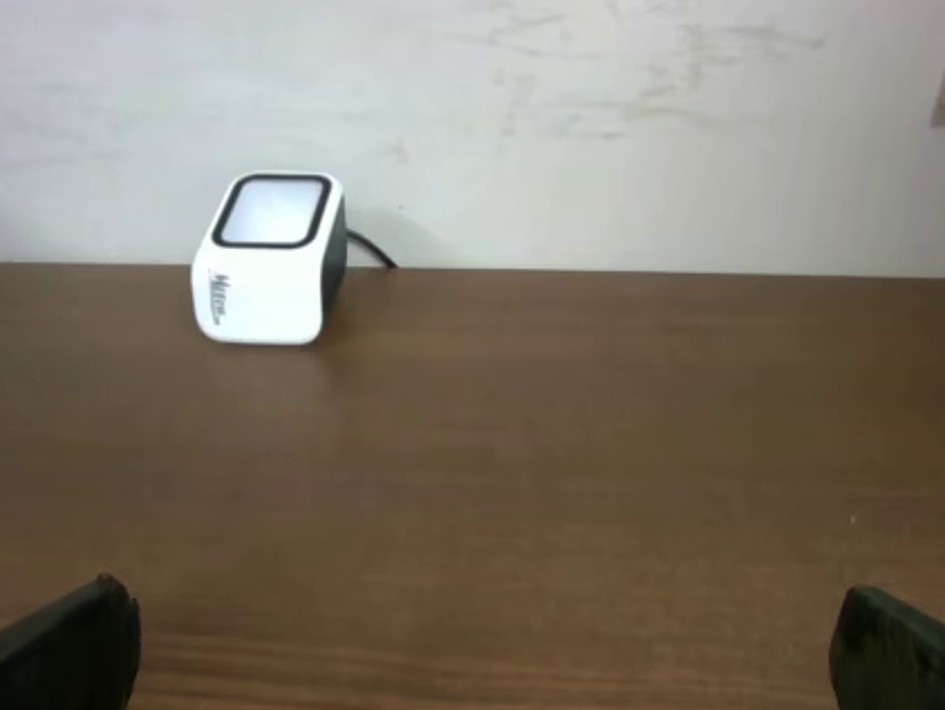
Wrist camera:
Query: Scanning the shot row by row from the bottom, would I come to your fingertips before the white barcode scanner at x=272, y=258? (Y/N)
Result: Y
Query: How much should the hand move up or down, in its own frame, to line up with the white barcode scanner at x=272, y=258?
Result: down by 73mm
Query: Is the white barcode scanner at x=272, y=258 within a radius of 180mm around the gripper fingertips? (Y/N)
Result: N
